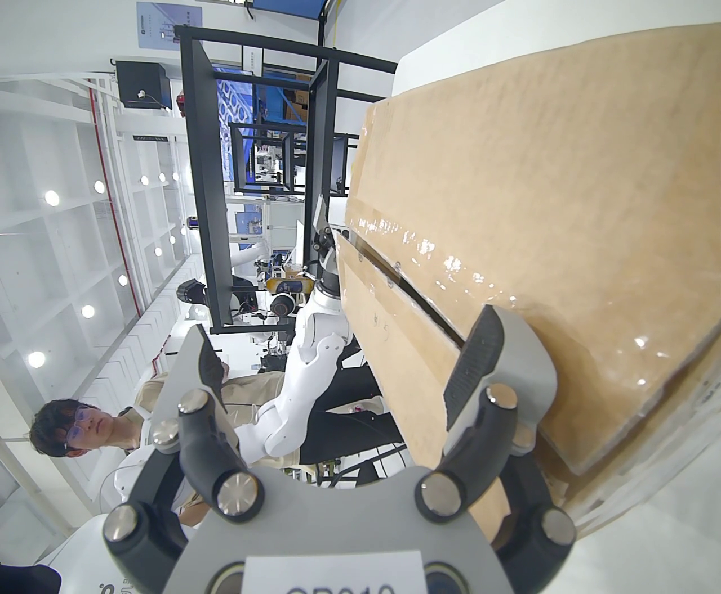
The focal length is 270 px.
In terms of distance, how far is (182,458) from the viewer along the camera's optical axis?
0.066m

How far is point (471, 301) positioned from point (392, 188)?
11.8 centimetres

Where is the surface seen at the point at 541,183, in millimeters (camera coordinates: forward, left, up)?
(92, -67, 39)

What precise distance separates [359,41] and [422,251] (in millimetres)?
3109

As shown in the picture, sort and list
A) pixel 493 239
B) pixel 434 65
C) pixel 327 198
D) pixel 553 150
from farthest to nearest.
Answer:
pixel 327 198 > pixel 434 65 > pixel 493 239 > pixel 553 150

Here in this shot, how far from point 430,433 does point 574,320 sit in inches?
4.27

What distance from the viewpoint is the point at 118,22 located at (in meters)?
2.819

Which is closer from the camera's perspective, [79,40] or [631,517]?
[631,517]

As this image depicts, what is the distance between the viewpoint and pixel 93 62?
2.967m

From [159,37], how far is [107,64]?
29.36 inches

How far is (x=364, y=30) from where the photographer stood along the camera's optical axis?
7.211 feet

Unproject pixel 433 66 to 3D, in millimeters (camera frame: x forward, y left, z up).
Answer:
(423, -133, 375)

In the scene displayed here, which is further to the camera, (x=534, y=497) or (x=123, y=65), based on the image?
(x=123, y=65)

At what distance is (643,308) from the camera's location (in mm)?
64

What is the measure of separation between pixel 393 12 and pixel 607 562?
2.692 metres

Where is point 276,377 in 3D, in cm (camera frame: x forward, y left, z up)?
(101.4, 28.1, -31.1)

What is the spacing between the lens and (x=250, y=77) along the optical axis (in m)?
0.866

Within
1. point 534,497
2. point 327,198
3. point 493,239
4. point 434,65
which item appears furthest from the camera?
point 327,198

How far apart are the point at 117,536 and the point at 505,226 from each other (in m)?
0.146

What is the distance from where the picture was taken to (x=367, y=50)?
7.023 ft

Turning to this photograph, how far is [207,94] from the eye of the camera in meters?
0.732

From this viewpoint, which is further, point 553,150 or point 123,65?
point 123,65

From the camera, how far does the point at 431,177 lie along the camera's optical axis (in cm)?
15.6
